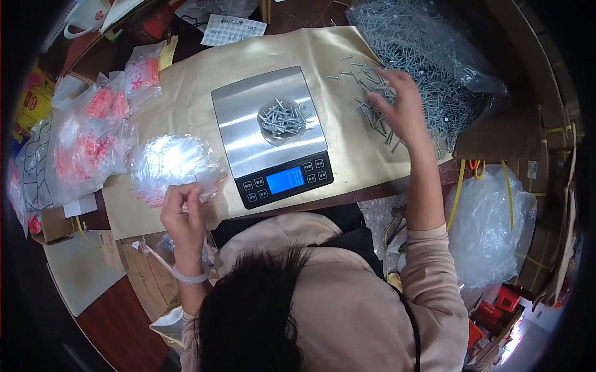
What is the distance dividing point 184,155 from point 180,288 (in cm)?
24.6

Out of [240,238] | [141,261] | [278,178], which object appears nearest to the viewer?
[278,178]

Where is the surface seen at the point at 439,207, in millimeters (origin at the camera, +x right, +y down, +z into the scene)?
(237, 38, 257)

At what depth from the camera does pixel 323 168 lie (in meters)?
0.328

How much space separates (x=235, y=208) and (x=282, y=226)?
9.5 cm

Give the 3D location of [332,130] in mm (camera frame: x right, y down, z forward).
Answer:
(62, -101, 338)

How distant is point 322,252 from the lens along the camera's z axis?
30.5cm

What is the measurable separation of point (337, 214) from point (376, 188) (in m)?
0.101

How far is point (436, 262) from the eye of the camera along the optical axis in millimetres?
225

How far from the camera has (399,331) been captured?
0.148m

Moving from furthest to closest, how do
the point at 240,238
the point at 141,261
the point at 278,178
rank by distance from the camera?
the point at 141,261, the point at 240,238, the point at 278,178

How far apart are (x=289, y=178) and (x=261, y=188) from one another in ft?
0.165

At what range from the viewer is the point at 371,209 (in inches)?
35.46

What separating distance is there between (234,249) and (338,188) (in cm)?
24.0

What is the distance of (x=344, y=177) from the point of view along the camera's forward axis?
1.142 feet

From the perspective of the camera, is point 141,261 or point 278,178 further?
point 141,261

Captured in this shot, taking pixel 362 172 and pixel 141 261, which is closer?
pixel 362 172

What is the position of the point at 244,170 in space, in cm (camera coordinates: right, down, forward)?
(-8.5, -2.2, 29.0)

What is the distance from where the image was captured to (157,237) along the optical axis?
1.394 feet

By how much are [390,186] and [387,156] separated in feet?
0.234

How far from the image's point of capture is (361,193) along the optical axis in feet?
1.184

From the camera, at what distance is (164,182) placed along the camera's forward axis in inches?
11.72
